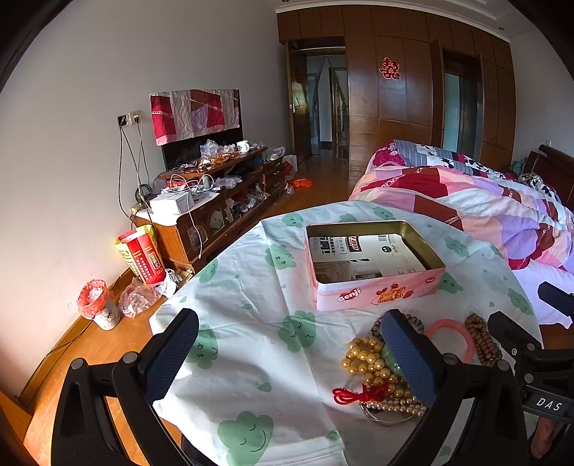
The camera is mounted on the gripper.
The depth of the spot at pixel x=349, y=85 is 7.6 ft.
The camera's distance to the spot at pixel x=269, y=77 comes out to 7.0 ft.
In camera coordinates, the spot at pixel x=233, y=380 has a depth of 0.6 ft.
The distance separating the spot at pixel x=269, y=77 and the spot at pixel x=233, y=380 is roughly 9.7 ft.
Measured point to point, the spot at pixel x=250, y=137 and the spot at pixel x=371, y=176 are 5.1 ft apart.
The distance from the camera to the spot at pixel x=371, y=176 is 3.5 ft.
